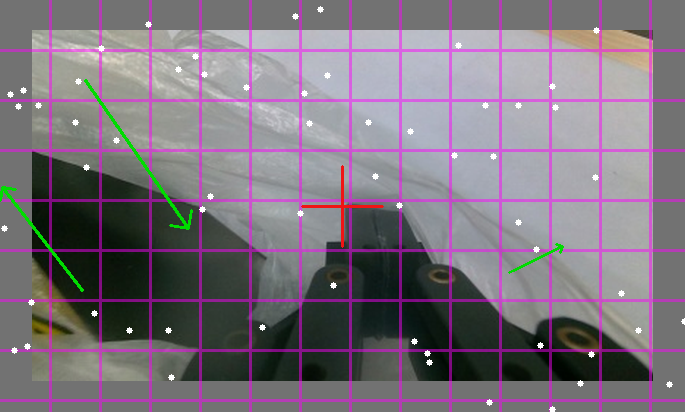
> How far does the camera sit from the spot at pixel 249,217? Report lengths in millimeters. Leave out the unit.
164
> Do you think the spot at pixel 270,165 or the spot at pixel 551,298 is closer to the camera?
spot at pixel 551,298
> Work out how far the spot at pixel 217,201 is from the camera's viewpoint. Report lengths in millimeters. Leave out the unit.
171
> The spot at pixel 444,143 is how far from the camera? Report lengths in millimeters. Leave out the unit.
184
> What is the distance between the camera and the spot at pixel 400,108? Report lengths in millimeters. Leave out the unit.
201
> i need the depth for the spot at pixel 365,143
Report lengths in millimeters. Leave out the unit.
188
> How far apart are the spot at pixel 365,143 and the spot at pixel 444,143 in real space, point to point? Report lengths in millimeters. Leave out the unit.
46
